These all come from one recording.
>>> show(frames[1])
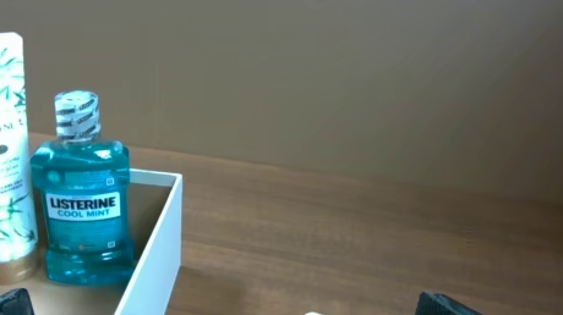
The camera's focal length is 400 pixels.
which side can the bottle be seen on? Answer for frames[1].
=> left
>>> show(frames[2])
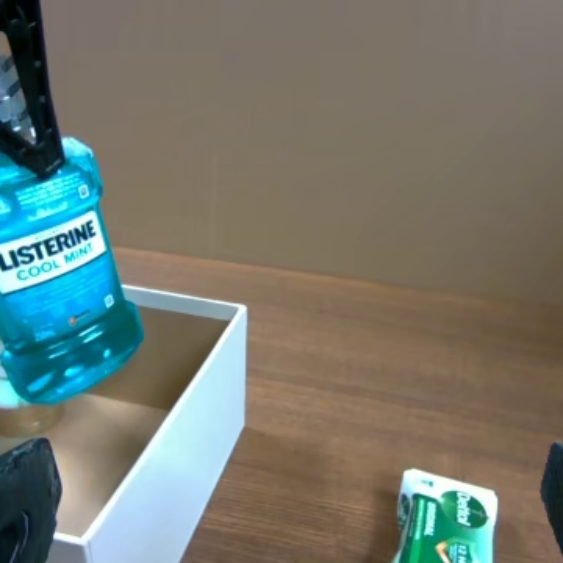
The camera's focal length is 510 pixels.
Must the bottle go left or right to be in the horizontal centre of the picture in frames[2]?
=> right
